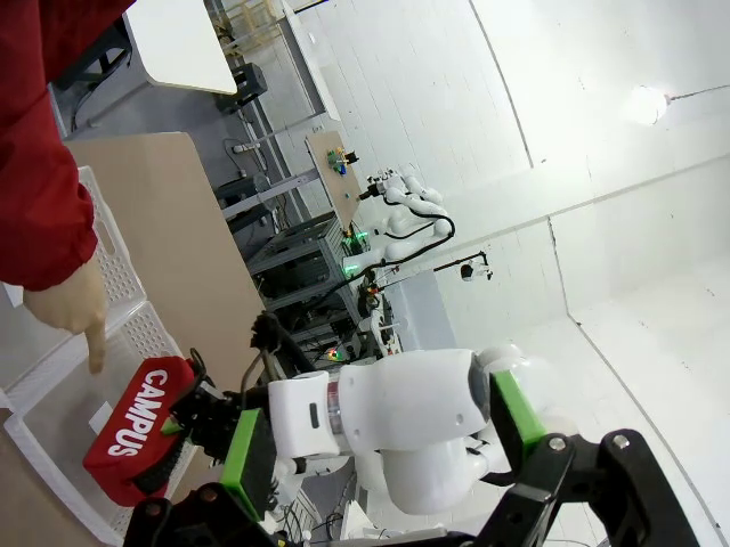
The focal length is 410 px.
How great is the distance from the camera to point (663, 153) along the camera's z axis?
3.377 m

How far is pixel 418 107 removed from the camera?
3671 mm

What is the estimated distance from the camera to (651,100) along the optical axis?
9.382 feet

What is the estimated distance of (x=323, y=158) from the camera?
2.349 meters

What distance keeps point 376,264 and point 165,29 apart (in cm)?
211.1

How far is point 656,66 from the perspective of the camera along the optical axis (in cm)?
304.7

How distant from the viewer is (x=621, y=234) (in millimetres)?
3787

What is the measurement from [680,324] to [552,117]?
91.31 inches

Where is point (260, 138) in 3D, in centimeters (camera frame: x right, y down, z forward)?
(-98.2, -131.7, 360.1)

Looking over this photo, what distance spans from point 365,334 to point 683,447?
8.001ft

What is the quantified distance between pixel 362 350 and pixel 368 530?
1825mm

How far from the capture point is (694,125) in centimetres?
318.1

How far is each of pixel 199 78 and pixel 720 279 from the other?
15.793 feet

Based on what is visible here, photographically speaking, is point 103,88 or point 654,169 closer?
point 103,88

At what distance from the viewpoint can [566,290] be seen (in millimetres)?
4104

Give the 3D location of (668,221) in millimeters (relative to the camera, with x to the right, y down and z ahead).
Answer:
(3279, -642, 3630)

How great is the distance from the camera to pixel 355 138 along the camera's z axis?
385.7cm

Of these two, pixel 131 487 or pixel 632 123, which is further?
pixel 632 123

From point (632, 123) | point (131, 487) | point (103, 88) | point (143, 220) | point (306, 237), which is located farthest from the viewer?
point (632, 123)

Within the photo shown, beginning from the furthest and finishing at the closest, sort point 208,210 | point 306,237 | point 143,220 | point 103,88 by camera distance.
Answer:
point 306,237, point 103,88, point 208,210, point 143,220

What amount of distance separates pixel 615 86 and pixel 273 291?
370.9 centimetres

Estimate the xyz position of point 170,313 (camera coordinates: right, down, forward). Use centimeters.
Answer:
(-35.1, 5.9, 68.4)

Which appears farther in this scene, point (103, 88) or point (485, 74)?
point (485, 74)
